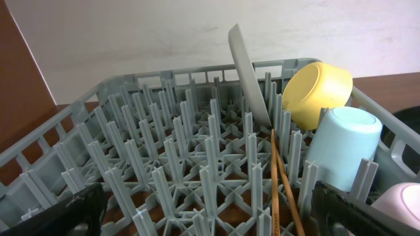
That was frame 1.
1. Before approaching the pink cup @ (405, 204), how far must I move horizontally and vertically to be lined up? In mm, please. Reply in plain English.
The in-plane displacement between the gripper axis and the pink cup @ (405, 204) amounts to 135 millimetres to the right and 45 millimetres down.
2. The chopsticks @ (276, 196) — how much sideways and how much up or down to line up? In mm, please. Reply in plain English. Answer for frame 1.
Aiming the tool tip at the chopsticks @ (276, 196) without moving forward requires 80 millimetres to the right and 127 millimetres down.
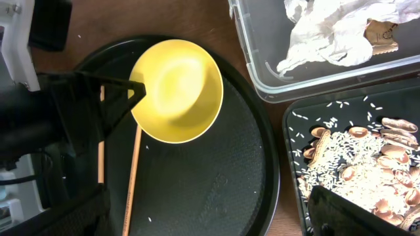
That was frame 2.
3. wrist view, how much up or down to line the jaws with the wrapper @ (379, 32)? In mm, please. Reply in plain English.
In the wrist view, the vertical jog that puts the tool tip in line with the wrapper @ (379, 32) is 61 millimetres up.
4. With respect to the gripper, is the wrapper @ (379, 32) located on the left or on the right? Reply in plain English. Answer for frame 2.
Horizontally, the wrapper @ (379, 32) is offset from the gripper to the right.
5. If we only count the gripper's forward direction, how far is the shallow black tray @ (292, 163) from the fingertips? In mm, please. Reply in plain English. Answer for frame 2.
The approach depth from the fingertips to the shallow black tray @ (292, 163) is about 145 millimetres.
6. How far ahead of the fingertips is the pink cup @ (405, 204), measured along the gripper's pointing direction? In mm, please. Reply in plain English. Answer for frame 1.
The approach depth from the fingertips to the pink cup @ (405, 204) is about 34 millimetres.
